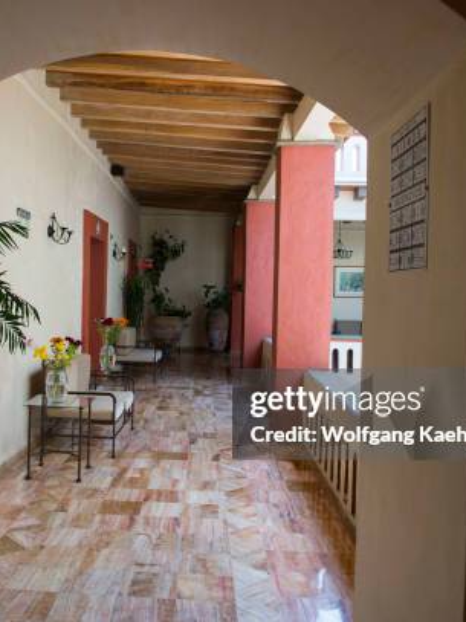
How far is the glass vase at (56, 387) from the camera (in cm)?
426.2
